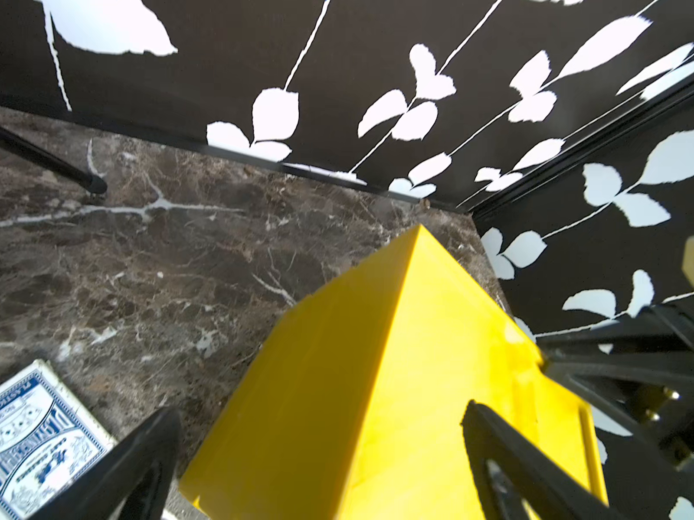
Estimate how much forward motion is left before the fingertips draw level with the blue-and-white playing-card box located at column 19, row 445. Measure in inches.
2.5 in
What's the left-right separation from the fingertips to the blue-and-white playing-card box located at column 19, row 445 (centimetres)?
20.8 cm to the left
